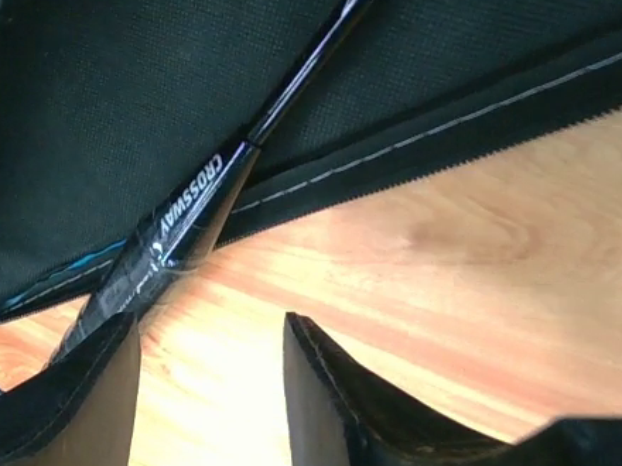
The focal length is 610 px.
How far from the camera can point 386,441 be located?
7.3cm

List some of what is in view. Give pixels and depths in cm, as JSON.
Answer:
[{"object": "thin black racket shaft", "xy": [190, 219], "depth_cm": 19.5}]

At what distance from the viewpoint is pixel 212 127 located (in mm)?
191

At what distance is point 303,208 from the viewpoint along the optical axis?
187 mm

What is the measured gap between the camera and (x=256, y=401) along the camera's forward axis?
0.225m

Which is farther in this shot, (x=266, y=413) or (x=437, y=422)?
(x=266, y=413)

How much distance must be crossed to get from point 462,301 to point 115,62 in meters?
0.135

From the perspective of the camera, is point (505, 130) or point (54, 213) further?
point (54, 213)

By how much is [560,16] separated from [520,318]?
0.073 m

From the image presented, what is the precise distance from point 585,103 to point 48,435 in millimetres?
126

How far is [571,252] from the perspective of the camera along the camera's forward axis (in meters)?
0.155

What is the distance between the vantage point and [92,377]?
0.095 m

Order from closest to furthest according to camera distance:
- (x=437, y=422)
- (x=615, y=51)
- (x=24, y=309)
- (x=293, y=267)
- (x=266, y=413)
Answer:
(x=437, y=422) → (x=615, y=51) → (x=293, y=267) → (x=266, y=413) → (x=24, y=309)

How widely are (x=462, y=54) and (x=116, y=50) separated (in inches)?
4.46

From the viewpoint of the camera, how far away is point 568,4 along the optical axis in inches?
5.36

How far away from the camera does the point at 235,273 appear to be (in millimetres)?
212

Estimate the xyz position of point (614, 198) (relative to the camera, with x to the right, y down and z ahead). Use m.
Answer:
(0.066, -0.007, 0.148)

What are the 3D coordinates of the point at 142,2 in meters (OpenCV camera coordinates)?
(-0.054, -0.073, 0.188)
